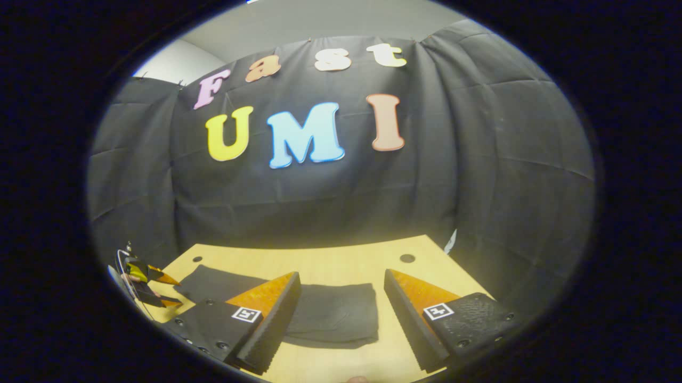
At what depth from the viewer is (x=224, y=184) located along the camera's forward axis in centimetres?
71.1

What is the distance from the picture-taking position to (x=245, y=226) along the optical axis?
2.407 feet

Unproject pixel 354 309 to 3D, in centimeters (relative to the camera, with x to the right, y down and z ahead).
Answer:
(2.9, 28.2, 28.9)

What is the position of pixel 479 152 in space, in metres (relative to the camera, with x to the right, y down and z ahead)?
(0.618, -0.220, 0.539)

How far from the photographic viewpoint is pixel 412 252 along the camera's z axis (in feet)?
1.72

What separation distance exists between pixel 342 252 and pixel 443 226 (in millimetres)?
569

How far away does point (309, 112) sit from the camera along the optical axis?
661 mm

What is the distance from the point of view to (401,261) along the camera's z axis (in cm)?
47.9

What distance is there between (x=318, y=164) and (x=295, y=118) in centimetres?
26.9

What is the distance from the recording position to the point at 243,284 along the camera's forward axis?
1.165 feet

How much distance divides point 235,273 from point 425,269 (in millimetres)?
593

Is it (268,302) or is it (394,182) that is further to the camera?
(394,182)

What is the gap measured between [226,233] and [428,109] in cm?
128.7

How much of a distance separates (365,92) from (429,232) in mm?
850

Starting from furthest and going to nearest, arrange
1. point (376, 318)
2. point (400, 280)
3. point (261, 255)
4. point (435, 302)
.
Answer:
1. point (261, 255)
2. point (376, 318)
3. point (400, 280)
4. point (435, 302)

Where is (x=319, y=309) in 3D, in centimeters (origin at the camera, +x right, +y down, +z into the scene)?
(-4.9, 28.7, 29.0)

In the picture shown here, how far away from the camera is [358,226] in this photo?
0.73m

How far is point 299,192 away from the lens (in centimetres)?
70.2

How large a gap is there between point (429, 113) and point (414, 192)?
0.46 metres

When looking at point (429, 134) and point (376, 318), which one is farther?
point (429, 134)

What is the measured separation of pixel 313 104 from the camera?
2.154ft

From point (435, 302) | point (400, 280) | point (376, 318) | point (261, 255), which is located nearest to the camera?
point (435, 302)

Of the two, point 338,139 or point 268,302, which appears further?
point 338,139
